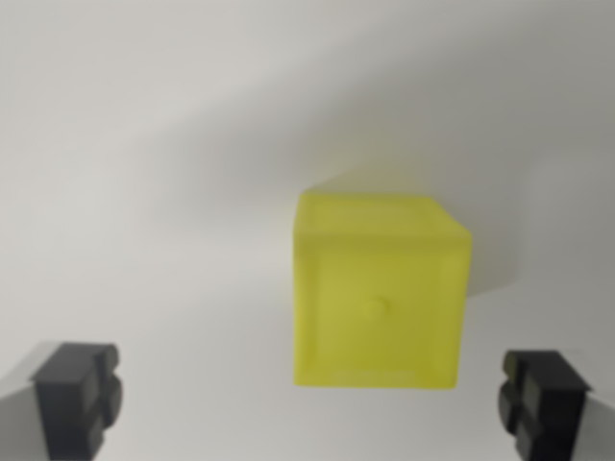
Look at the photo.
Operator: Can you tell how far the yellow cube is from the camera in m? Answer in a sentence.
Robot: Relative to the camera, the yellow cube sits at a depth of 0.142 metres.
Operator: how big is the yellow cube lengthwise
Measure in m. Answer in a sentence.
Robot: At full length, the yellow cube measures close to 0.073 metres.
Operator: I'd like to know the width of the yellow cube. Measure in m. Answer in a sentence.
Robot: Width-wise, the yellow cube comes in at 0.050 metres.
